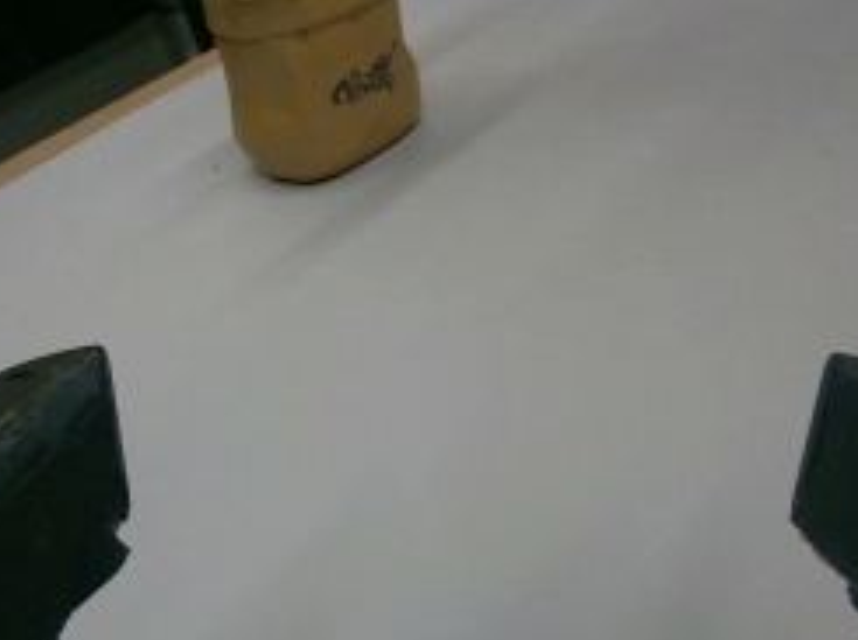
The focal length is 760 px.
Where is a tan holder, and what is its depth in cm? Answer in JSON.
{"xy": [313, 85], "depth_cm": 29.6}
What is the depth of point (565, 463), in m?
0.186
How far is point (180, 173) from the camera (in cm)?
36.5
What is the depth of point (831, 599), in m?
0.147
